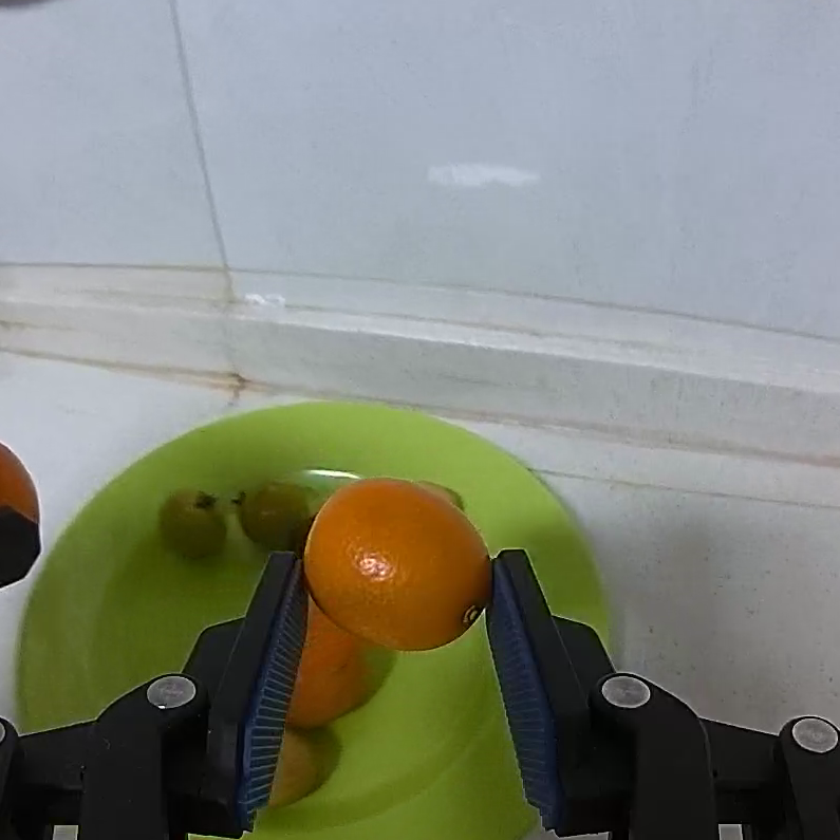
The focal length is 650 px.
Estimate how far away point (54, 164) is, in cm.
30.1
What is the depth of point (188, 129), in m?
0.269
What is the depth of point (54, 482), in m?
0.297
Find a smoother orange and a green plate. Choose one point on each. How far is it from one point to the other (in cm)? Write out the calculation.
Smoother orange: at (395, 565), depth ≈ 10.9 cm
Green plate: at (418, 804), depth ≈ 16.9 cm
Gap in the image plane ≈ 9.5 cm
Depth gap = 16.9 - 10.9 = 6.0 cm
Distance = sqrt(gap in the image plane^2 + depth gap^2) = sqrt(9.5^2 + 6.0^2) = 11.2 cm
